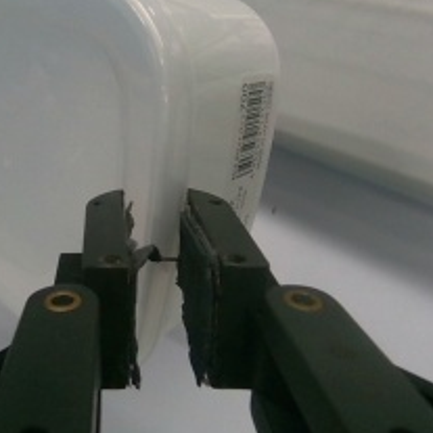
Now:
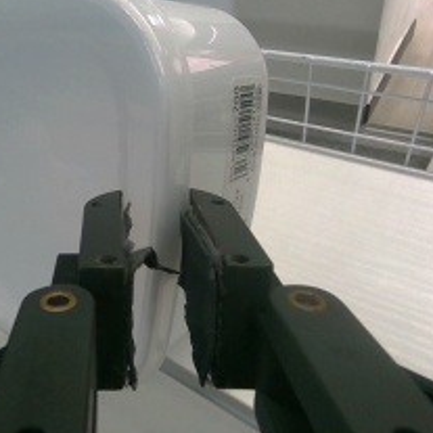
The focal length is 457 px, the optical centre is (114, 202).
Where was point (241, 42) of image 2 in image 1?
moved
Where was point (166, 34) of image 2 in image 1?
moved
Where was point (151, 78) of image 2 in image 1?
moved
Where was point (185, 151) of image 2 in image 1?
moved
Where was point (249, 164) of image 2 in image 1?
moved
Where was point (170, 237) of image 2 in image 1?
moved
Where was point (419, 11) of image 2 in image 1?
out of view
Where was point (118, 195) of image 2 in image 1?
moved
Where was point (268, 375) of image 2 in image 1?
on the gripper
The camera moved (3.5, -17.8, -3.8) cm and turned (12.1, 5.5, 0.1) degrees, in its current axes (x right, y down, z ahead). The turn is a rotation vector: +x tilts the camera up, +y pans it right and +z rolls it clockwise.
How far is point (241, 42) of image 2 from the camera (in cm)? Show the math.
Match in image 1: it moved, so can't triangulate
Depth by eye: about 12.7 cm
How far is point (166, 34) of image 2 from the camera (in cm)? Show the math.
Match in image 1: it moved, so can't triangulate
Depth by eye: about 9.8 cm
